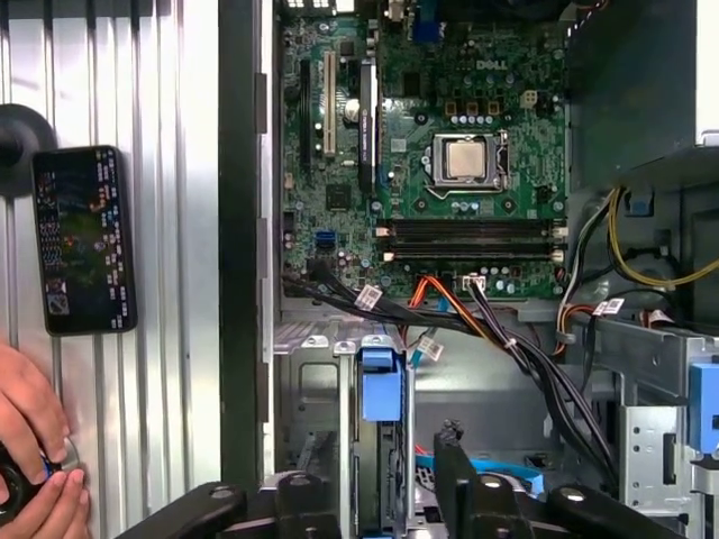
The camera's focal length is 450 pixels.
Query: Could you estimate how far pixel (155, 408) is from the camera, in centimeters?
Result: 40.6 cm
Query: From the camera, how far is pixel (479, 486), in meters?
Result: 0.105 m
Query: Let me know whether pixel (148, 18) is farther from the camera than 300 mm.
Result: yes
